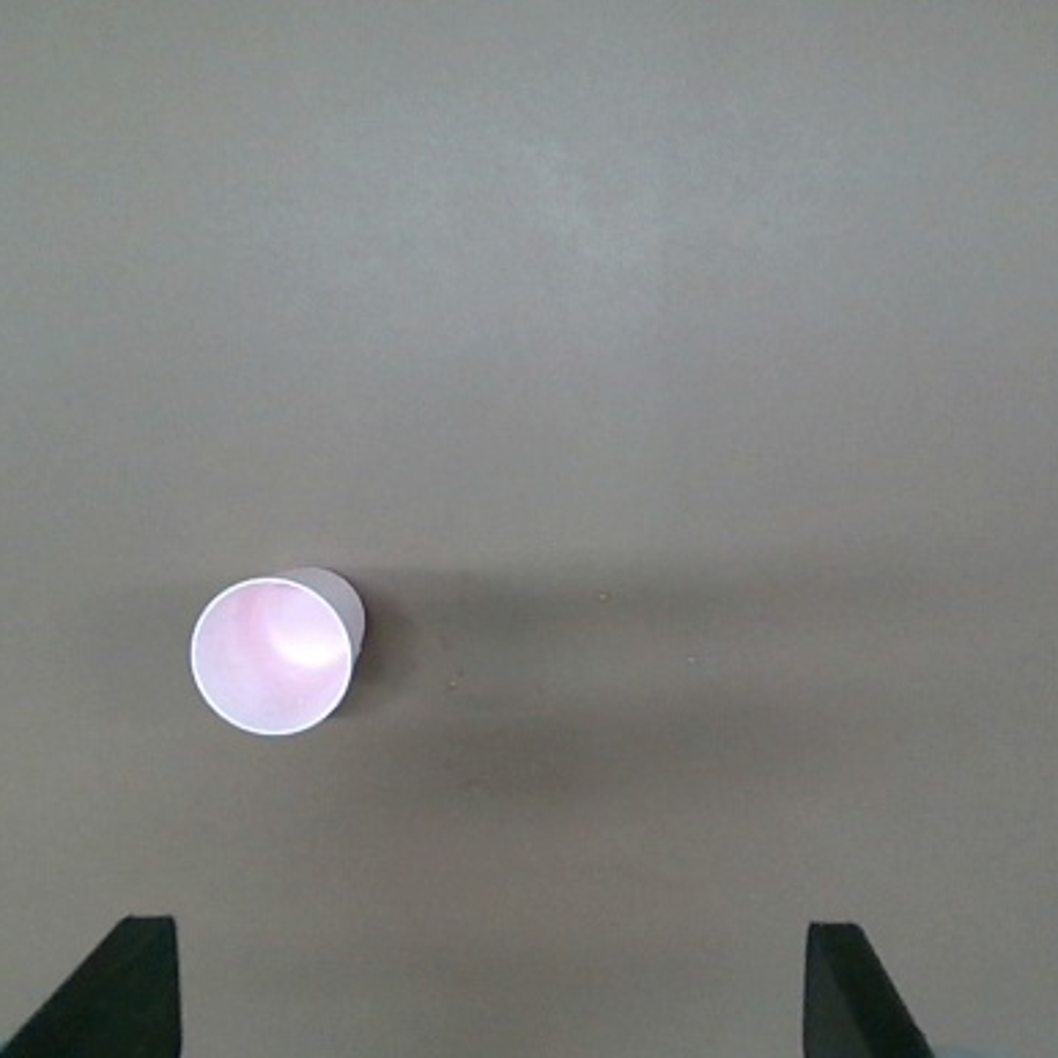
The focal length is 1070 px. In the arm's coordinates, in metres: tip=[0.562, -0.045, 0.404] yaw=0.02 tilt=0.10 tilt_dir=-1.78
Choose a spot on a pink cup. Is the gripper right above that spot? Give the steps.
Pink cup: at (278, 640)
Spot straight below the gripper: (563, 514)
Error right in the picture ≈ -0.156 m
Error up in the picture ≈ -0.065 m
Picture right, in the arm's axes = (cos(yaw), sin(yaw)) = (cos(0.02), sin(0.02)) = (1.000, 0.020)
Picture up, in the arm's axes = (-sin(yaw), cos(yaw)) = (-0.020, 1.000)
Move = error right · picture right + error up · picture up = -0.156 · (1.000, 0.020) + (-0.065) · (-0.020, 1.000) = (-0.155, -0.068) m
Target = tip + move = (0.562, -0.045) + (-0.155, -0.068) = (0.407, -0.113) m
Length of the move = √((-0.155)² + (-0.068)²) = 0.169 m
Lined up (within 0.02 m)? 0.169 ≥ 0.02, so no
